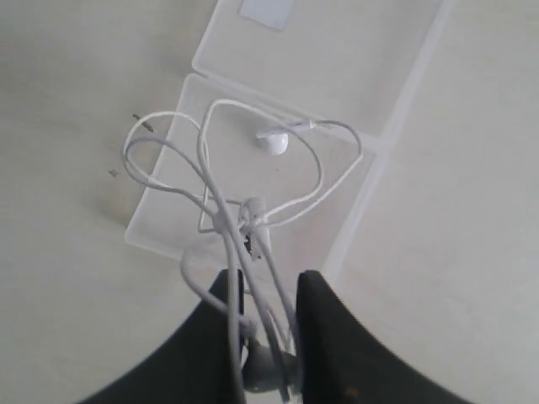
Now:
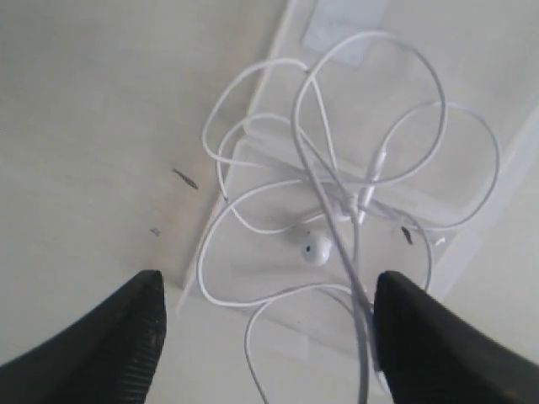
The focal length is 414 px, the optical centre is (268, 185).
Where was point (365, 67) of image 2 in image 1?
[287, 27]
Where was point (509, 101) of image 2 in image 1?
[398, 52]
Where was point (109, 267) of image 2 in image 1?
[67, 211]
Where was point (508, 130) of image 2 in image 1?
[400, 76]
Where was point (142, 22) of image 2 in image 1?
out of view
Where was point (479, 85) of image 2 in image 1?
[373, 40]
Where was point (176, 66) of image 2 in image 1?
[139, 27]
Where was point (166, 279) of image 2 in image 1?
[120, 222]
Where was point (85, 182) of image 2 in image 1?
[54, 128]
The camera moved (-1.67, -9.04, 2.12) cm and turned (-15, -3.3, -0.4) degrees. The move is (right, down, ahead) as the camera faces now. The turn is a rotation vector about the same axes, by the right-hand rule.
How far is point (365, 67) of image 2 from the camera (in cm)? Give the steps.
Match in image 1: (287, 27)
Lens distortion: small
Corrected for the turn = (287, 27) rotated by (15, 3.3, 0.4) degrees = (318, -116)
Parallax in y = -116 - 67 = -183 px
Pixels from centre = -116 - 185 = -301 px
Depth = (focal length * move down - pixels from centre * move ahead) / parallax = (414 * (-9.04) - (-301) * 2.12) / (-183) = (-3742.56 - (-638.12)) / (-183) = -3104.44 / (-183) = 17.0 cm
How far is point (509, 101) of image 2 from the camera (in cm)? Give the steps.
Match in image 1: (398, 52)
Lens distortion: small
Corrected for the turn = (398, 52) rotated by (15, 3.3, 0.4) degrees = (446, -86)
Parallax in y = -86 - 101 = -187 px
Pixels from centre = -86 - 185 = -271 px
Depth = (focal length * move down - pixels from centre * move ahead) / parallax = (414 * (-9.04) - (-271) * 2.12) / (-187) = (-3742.56 - (-574.52)) / (-187) = -3168.04 / (-187) = 16.9 cm
